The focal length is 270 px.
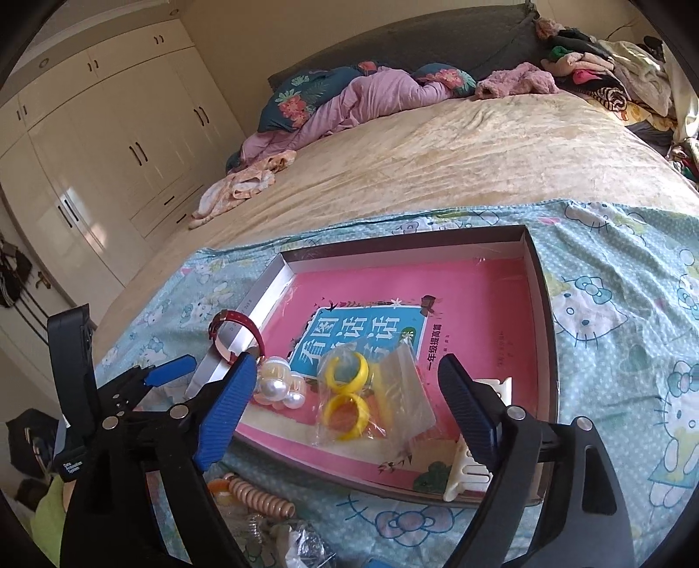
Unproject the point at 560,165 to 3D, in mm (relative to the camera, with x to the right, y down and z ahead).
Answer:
(369, -211, 319)

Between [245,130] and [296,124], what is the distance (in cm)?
174.7

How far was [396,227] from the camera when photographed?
344 mm

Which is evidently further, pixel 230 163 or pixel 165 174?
pixel 165 174

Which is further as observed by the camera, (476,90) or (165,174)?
(165,174)

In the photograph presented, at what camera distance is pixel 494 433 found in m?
0.065

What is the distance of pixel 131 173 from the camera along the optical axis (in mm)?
1492

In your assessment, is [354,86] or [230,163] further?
[230,163]

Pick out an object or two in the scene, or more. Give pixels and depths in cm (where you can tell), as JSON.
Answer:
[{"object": "peach spiral hair tie", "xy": [257, 493]}, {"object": "cream hair clip", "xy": [468, 463], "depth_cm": 9.9}, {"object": "dark red strap watch", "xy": [238, 334], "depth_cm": 28.7}, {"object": "shallow box tray", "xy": [541, 278], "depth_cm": 16.3}]

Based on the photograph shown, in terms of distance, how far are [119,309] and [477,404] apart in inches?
43.04

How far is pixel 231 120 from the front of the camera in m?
2.279

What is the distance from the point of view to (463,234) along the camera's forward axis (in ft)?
0.791

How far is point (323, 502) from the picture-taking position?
136 mm

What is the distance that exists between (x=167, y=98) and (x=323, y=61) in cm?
149.9

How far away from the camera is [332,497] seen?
13.8 centimetres

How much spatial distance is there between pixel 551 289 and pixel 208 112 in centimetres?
299.6

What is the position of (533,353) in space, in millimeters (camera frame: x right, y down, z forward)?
(137, 49, 158)

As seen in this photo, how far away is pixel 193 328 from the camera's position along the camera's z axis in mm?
354
